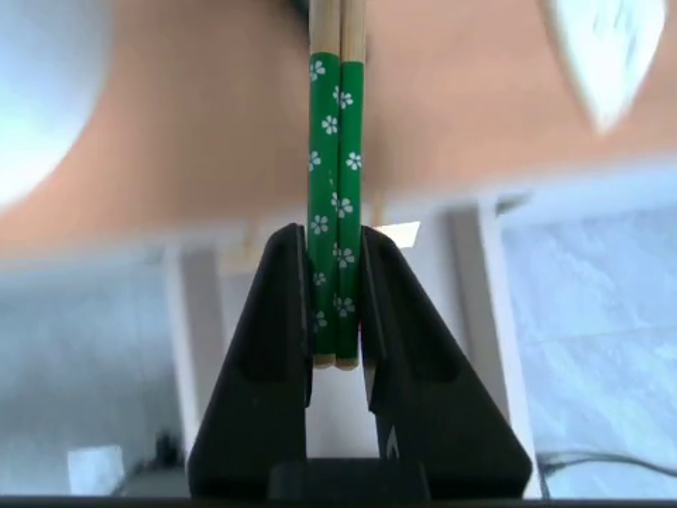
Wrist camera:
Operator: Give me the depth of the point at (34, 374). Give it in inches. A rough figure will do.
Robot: 41
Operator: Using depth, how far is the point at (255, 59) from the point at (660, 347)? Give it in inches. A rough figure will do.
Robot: 40
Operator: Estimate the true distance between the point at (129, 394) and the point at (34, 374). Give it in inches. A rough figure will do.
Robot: 10
